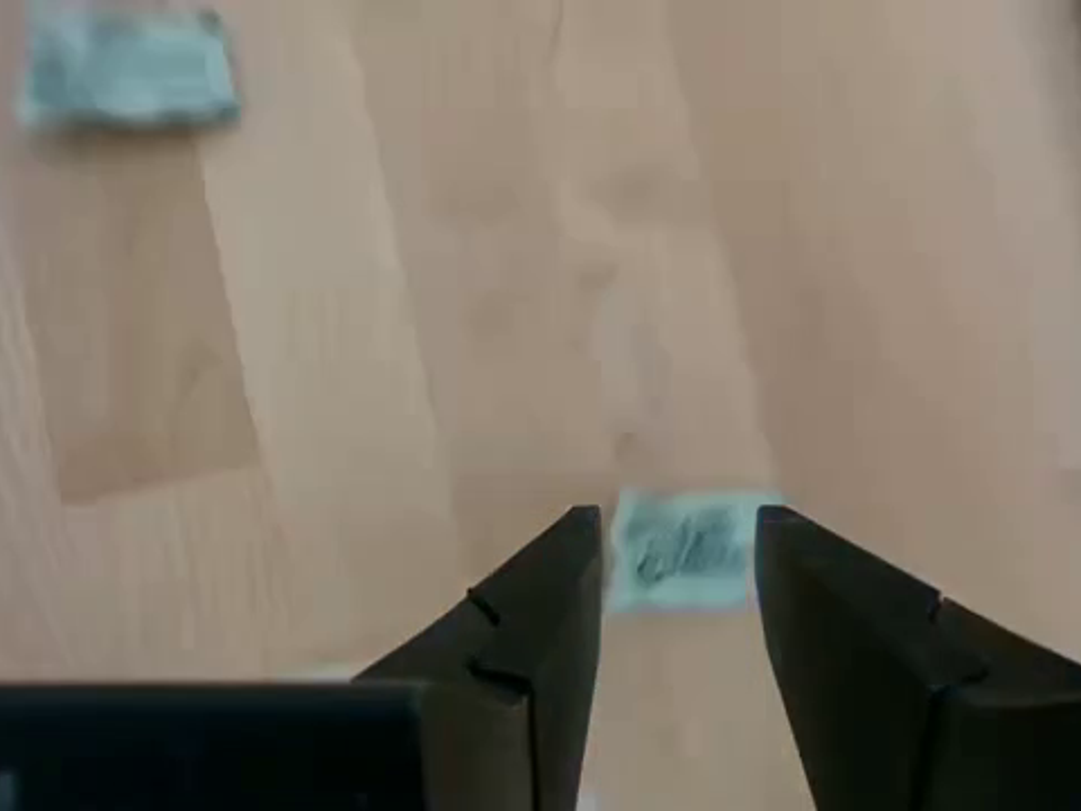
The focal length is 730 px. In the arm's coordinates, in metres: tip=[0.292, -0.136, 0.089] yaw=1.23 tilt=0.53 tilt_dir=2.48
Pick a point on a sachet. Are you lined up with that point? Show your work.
Sachet: pixel (683, 553)
Spot straight below the gripper: (583, 523)
Gap right in the image ≈ 0.029 m
Gap up in the image ≈ -0.009 m
Image right, in the arm's axes = (cos(yaw), sin(yaw)) = (cos(1.23), sin(1.23)) = (0.334, 0.942)
Image up, in the arm's axes = (-sin(yaw), cos(yaw)) = (-0.942, 0.334)
Move = gap right * image right + gap up * image up = 0.029 * (0.334, 0.942) + (-0.009) * (-0.942, 0.334) = (0.018, 0.024) m
Target = tip + move = (0.292, -0.136) + (0.018, 0.024) = (0.310, -0.112) m
Length of the move = sqrt(0.018^2 + 0.024^2) = 0.030 m
Lined up (within 0.02 m)? 0.030 >= 0.02, so no
